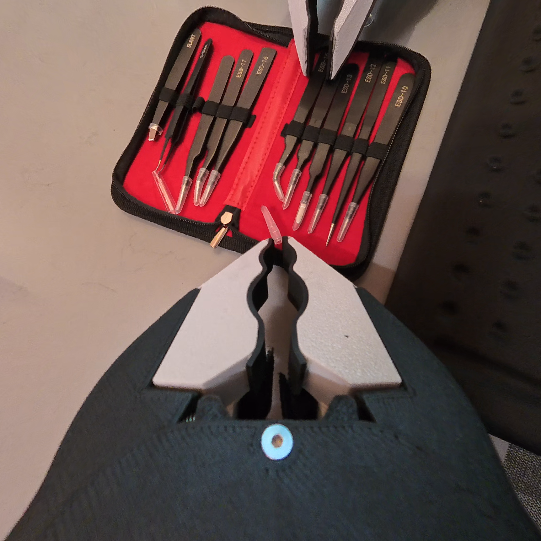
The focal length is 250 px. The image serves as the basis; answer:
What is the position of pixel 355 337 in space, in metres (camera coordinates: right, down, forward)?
(0.026, 0.020, 0.075)

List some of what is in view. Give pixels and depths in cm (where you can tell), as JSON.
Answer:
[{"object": "clear tip cap", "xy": [270, 223]}, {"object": "bare-tipped tweezer", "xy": [331, 226], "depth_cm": 15.5}, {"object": "open red case", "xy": [353, 252], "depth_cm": 15.4}]

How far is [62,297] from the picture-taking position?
0.609 feet

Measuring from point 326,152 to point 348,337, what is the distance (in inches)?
5.13

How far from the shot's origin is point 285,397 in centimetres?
15.2

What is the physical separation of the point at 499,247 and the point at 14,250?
0.322 metres

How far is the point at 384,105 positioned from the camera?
0.540 feet

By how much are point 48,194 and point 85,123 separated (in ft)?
0.211

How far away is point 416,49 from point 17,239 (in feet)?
1.068

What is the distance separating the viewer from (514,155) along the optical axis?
134 mm

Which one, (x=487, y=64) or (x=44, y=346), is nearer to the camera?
(x=487, y=64)

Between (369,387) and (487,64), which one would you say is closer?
(369,387)

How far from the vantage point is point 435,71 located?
169mm

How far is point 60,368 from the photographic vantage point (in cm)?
17.7

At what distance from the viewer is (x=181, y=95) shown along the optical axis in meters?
0.184

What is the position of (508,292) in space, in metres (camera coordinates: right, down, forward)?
(0.122, 0.011, 0.125)

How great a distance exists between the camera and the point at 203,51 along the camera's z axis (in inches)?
7.45

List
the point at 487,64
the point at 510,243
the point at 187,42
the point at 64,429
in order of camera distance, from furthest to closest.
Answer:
the point at 187,42, the point at 64,429, the point at 487,64, the point at 510,243
